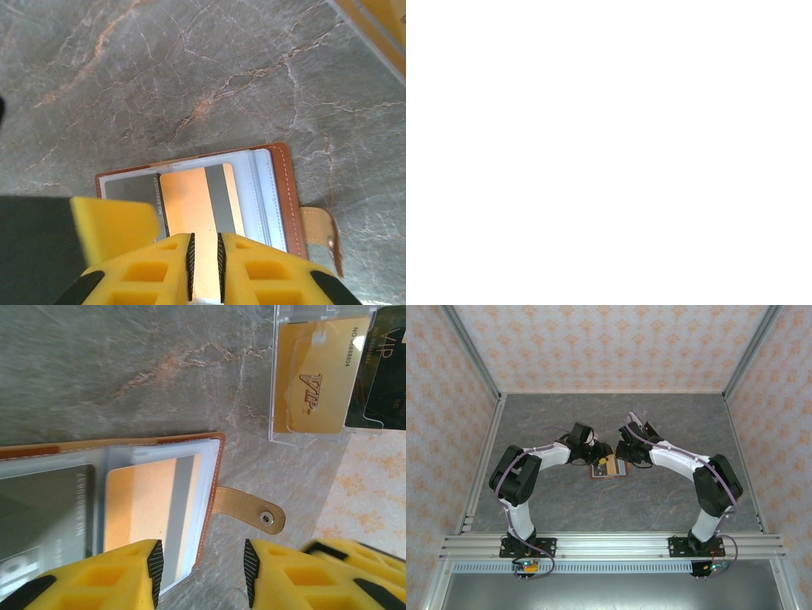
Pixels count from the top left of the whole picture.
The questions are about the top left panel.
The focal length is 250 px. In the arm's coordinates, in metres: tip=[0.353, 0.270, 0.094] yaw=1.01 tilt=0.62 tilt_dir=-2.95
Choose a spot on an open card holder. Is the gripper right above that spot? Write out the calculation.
Open card holder: at (286, 191)
Spot straight below the gripper: (251, 208)
Error right in the picture ≈ 0.018 m
Error up in the picture ≈ 0.010 m
Picture right, in the arm's axes = (cos(yaw), sin(yaw)) = (cos(1.01), sin(1.01)) = (0.532, 0.847)
Picture up, in the arm's axes = (-sin(yaw), cos(yaw)) = (-0.847, 0.532)
Move = error right · picture right + error up · picture up = 0.018 · (0.532, 0.847) + 0.010 · (-0.847, 0.532) = (0.001, 0.021) m
Goal = tip + move = (0.353, 0.270) + (0.001, 0.021) = (0.354, 0.291) m
Distance to move = √(0.001² + 0.021²) = 0.021 m
Lined up (within 0.02 m)? 0.021 ≥ 0.02, so no
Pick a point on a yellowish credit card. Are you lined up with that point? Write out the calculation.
Yellowish credit card: at (200, 196)
Spot straight below the gripper: (251, 208)
Error right in the picture ≈ -0.034 m
Error up in the picture ≈ 0.005 m
Picture right, in the arm's axes = (cos(yaw), sin(yaw)) = (cos(1.01), sin(1.01)) = (0.532, 0.847)
Picture up, in the arm's axes = (-sin(yaw), cos(yaw)) = (-0.847, 0.532)
Move = error right · picture right + error up · picture up = -0.034 · (0.532, 0.847) + 0.005 · (-0.847, 0.532) = (-0.022, -0.026) m
Goal = tip + move = (0.353, 0.270) + (-0.022, -0.026) = (0.331, 0.244) m
Distance to move = √((-0.022)² + (-0.026)²) = 0.034 m
Lined up (within 0.02 m)? 0.034 ≥ 0.02, so no
